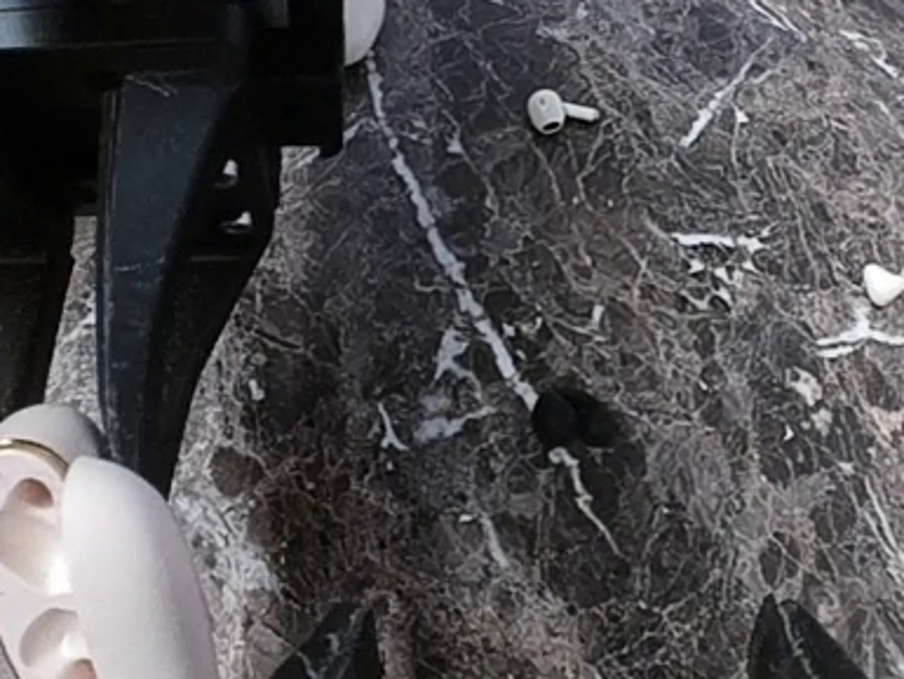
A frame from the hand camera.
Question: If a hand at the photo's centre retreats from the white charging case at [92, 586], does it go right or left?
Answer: right

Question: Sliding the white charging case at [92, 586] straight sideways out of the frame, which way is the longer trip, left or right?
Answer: right

